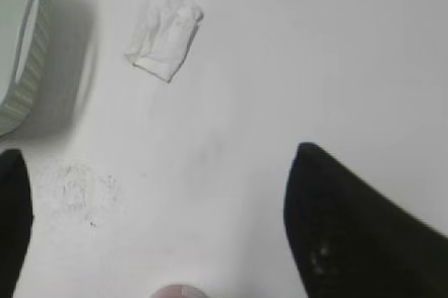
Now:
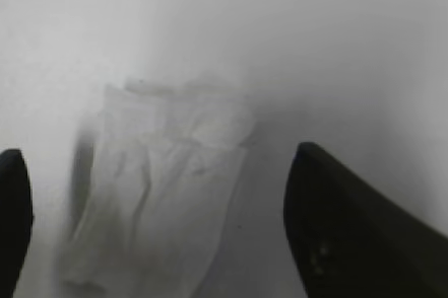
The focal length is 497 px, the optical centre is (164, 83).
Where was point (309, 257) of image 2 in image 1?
on the gripper
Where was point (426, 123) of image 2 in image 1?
[271, 7]
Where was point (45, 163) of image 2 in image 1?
[131, 14]
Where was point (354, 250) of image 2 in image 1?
on the gripper
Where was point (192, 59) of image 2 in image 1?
out of view
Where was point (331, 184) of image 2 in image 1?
on the gripper
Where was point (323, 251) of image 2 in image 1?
on the gripper
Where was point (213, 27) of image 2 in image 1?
out of view
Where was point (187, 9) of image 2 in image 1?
out of view
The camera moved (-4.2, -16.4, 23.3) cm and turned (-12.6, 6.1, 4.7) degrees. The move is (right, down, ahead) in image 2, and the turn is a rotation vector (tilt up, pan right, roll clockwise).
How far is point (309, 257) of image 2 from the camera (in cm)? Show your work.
Match in image 1: it moves with the camera, so can't triangulate
Depth by eye ~ 10.6 cm
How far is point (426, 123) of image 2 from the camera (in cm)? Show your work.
Match in image 1: (271, 7)
Lens distortion: small
Without the rotation = (271, 7) rotated by (12.6, -6.1, -4.7) degrees = (210, -115)
Parallax in y = -115 - 123 = -238 px
Pixels from centre = -115 - 83 = -198 px
Depth = (focal length * move down - pixels from centre * move ahead) / parallax = (497 * (-16.4) - (-198) * 23.3) / (-238) = (-8150.8 - (-4613.4)) / (-238) = -3537.4 / (-238) = 14.9 cm
